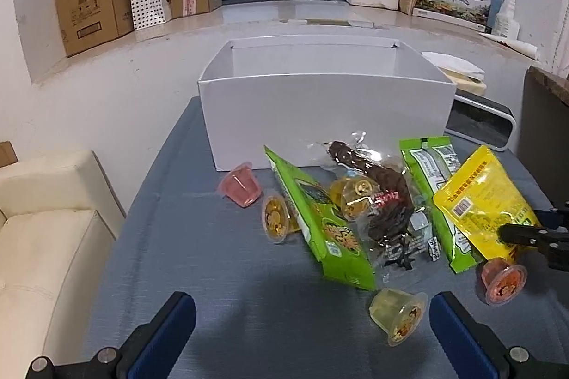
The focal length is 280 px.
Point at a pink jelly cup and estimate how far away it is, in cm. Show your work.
Location: (241, 186)
Edges: (230, 171), (253, 202)
Size in the image = sqrt((253 - 230)^2 + (202 - 171)^2) = 39 px
True size: about 4.0 cm
Depth = focal length * true size / size in the image = 280 * 4.0 / 39 = 28.7 cm
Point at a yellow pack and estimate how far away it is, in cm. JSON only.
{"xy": [480, 199], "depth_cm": 25.0}
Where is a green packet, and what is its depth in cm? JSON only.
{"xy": [333, 243], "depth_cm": 20.3}
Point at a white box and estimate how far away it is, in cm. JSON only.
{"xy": [290, 95], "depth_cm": 27.0}
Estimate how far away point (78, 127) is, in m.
0.553
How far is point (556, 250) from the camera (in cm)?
15.7
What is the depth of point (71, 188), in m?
0.577
